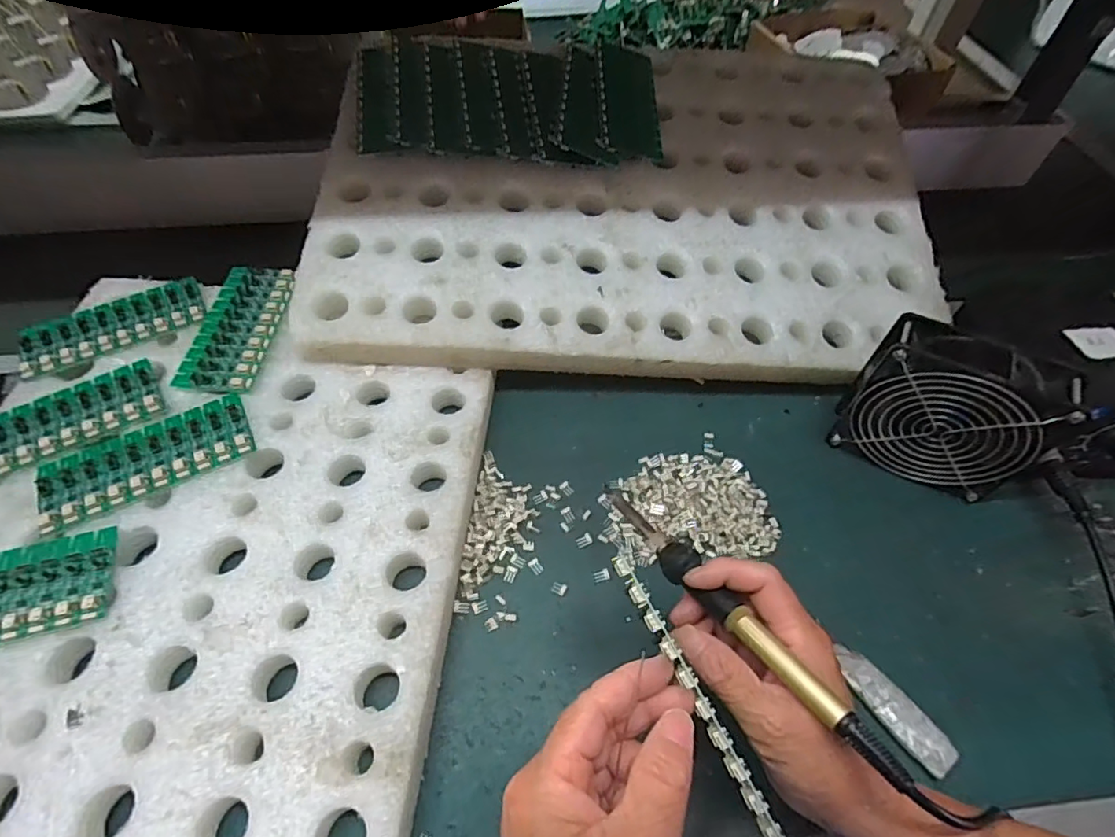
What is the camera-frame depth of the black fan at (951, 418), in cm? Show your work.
Edges: (872, 353), (1095, 435)
Actual size across the view ≈ 17.7 cm
Size in pixels = √((1095 − 872)² + (435 − 353)²) = 238 px
Focal length ≈ 550 px
Distance = focal length × actual size ÷ size in pixels = 550 × 17.7 ÷ 238 = 40.9 cm
